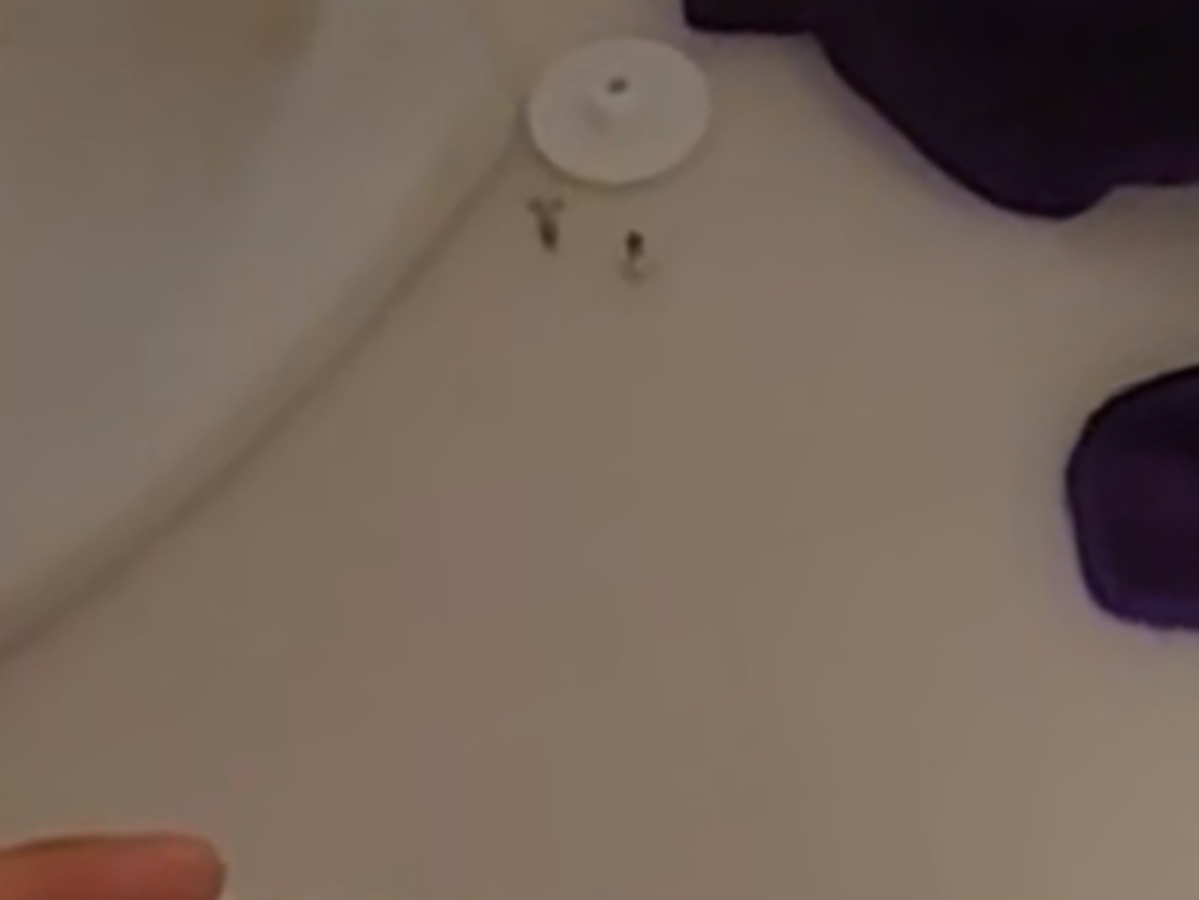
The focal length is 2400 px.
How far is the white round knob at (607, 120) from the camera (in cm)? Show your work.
Opposite edges: (525, 111), (712, 111)
Physical size: about 3.7 cm
Apparent size = 712 - 525 = 187 px
Distance from the camera = focal length * physical size / apparent size = 2400 * 3.7 / 187 = 47.5 cm
